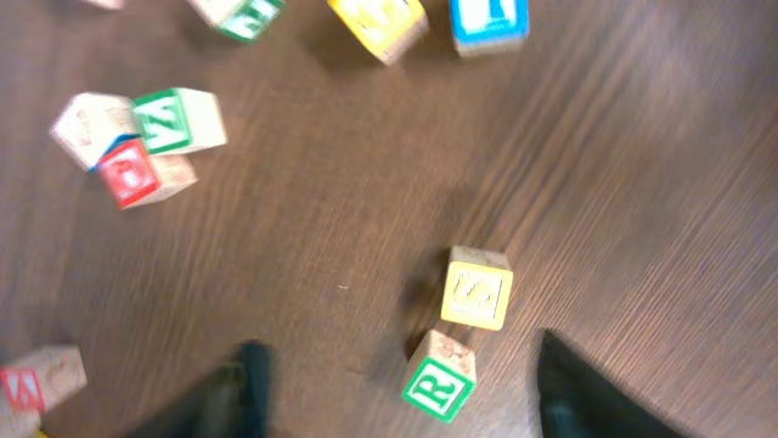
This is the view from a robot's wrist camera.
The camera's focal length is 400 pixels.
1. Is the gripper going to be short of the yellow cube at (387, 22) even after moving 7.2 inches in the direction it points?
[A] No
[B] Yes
A
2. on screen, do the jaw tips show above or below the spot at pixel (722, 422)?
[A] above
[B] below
A
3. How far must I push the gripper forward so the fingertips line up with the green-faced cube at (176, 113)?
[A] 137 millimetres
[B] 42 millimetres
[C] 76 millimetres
A
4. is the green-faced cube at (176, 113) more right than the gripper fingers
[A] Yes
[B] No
B
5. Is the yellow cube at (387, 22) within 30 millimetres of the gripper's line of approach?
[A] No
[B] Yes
A
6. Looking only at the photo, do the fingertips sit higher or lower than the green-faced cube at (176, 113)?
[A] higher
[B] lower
B
